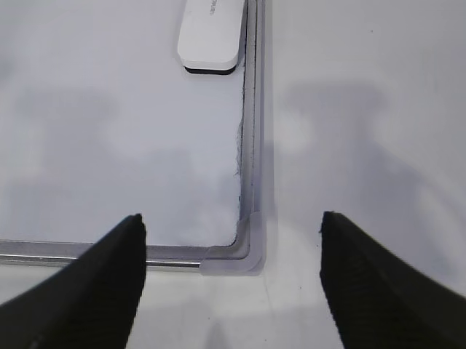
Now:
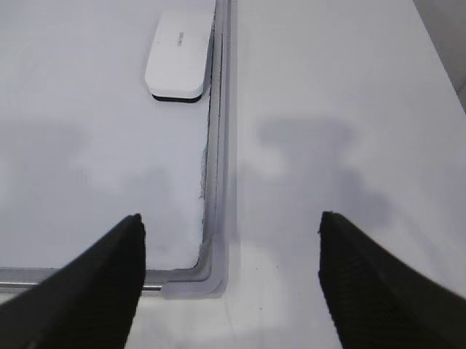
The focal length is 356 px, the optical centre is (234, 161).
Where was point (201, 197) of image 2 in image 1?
[237, 173]
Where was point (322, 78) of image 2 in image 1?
[365, 43]
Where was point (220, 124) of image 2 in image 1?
[255, 97]
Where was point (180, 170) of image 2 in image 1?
[215, 146]
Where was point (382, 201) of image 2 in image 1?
[430, 178]
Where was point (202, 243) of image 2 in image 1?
[239, 221]
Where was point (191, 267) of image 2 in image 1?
[229, 244]
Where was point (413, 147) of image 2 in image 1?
[465, 119]
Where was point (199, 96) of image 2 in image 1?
[233, 67]
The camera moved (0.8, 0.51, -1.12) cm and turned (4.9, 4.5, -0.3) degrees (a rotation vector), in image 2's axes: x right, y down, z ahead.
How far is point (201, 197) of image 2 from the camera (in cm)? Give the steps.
Same point in image 1: (237, 173)
Lens distortion: small
Corrected for the turn = (237, 173) rotated by (-4.9, -4.5, 0.3) degrees = (209, 204)
Shift in x = 209 - 201 = 8 px, too small to triangulate
Depth ≈ 32.9 cm
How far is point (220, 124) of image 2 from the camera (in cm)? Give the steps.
Same point in image 1: (255, 97)
Lens distortion: small
Corrected for the turn = (255, 97) rotated by (-4.9, -4.5, 0.3) degrees = (227, 128)
Shift in x = 227 - 220 = 7 px, too small to triangulate
Depth ≈ 37.6 cm
